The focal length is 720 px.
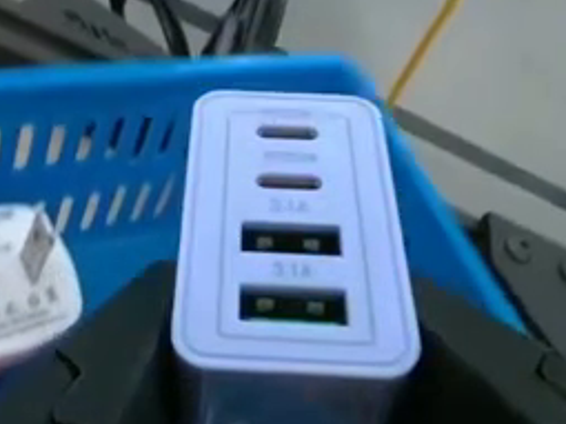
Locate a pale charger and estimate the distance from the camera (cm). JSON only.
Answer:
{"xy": [291, 238], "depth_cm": 9.4}

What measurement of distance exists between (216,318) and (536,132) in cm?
203.2

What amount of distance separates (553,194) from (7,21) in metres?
1.840

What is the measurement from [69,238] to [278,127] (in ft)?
0.296

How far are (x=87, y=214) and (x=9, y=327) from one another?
0.162ft

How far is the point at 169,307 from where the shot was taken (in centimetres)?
8.7

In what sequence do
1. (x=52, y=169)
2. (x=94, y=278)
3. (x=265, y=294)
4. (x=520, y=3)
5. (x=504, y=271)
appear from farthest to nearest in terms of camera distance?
(x=520, y=3)
(x=504, y=271)
(x=94, y=278)
(x=52, y=169)
(x=265, y=294)

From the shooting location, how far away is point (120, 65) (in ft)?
0.481

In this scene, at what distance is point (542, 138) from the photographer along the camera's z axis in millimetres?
1987

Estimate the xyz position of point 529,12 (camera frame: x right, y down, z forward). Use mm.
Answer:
(769, -634, 2326)

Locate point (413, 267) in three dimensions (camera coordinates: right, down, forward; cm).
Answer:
(3.0, 1.3, 17.2)

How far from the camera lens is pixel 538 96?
2088 mm

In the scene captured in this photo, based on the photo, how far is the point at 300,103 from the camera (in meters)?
0.106

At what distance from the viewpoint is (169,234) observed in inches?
7.63

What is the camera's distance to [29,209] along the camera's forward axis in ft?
0.461

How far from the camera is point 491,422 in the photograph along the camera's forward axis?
7.1 centimetres

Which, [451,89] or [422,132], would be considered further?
[451,89]

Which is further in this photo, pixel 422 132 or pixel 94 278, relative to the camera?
pixel 422 132
